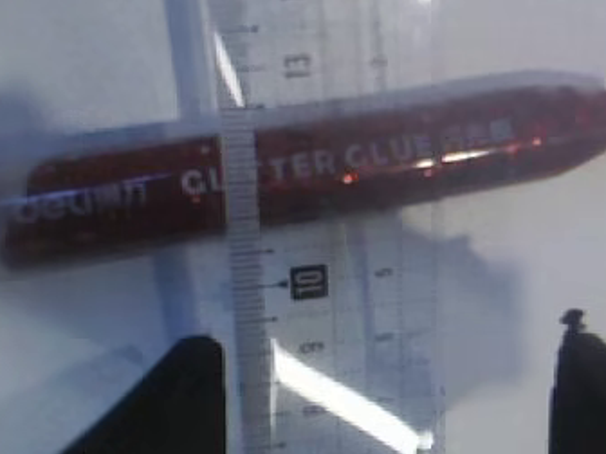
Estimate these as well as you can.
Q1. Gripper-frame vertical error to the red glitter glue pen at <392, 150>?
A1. up 3.2 cm

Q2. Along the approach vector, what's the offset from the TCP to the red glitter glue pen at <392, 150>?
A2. 1.0 cm

